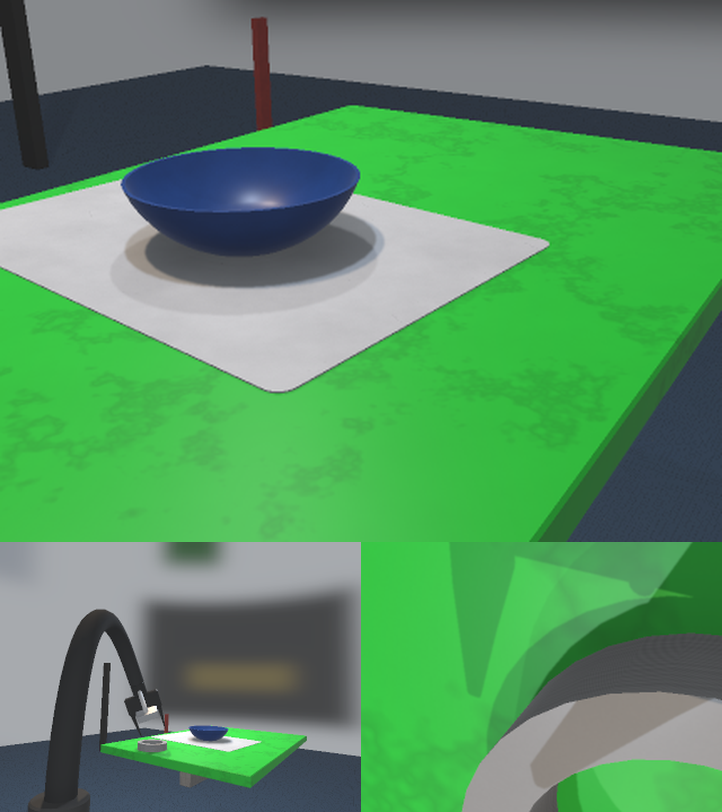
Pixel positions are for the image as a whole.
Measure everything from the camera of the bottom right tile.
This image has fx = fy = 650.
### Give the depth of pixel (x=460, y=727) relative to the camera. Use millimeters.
165

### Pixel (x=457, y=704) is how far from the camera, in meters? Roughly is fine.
0.16

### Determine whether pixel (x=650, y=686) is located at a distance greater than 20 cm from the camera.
no

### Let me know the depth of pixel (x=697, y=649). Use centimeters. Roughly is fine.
12

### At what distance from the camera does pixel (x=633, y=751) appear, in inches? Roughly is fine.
5

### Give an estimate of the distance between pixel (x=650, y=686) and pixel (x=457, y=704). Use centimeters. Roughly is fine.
6

